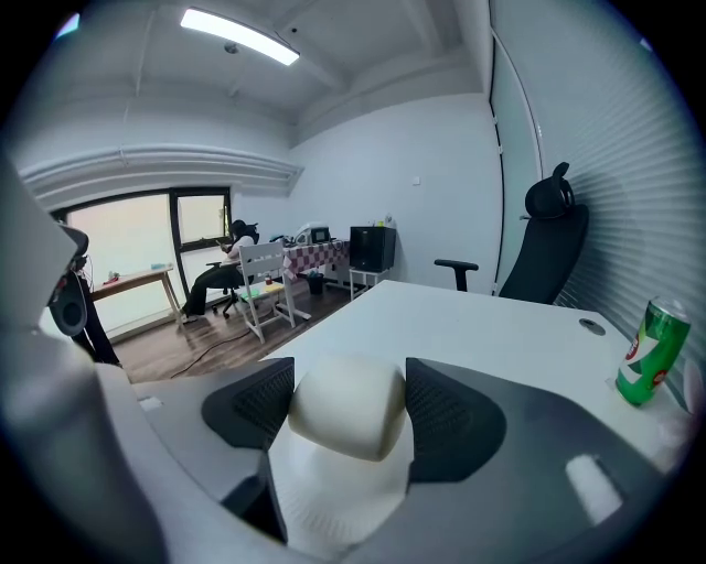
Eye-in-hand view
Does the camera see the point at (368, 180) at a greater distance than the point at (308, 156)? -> No.
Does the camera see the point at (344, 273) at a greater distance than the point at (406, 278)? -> Yes.
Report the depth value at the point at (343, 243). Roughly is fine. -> 197 centimetres.
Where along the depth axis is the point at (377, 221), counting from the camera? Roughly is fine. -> 208 centimetres.
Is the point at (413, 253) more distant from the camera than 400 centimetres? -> No.
